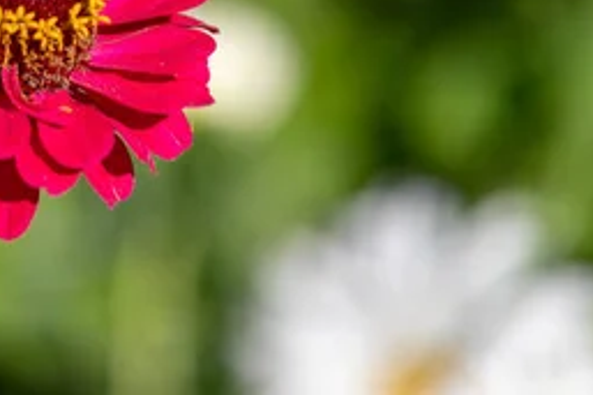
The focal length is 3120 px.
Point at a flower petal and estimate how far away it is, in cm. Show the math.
Location: (144, 91)
Endpoints: (72, 79), (211, 100)
Size in the image = sqrt((211 - 72)^2 + (100 - 79)^2) = 141 px
Real size: about 1.8 cm
Distance = focal length * real size / size in the image = 3120 * 1.8 / 141 = 39.8 cm
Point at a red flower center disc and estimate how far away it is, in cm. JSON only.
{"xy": [17, 1], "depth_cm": 41.7}
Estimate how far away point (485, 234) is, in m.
0.763
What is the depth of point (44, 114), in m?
0.395
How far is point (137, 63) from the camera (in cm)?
40.7
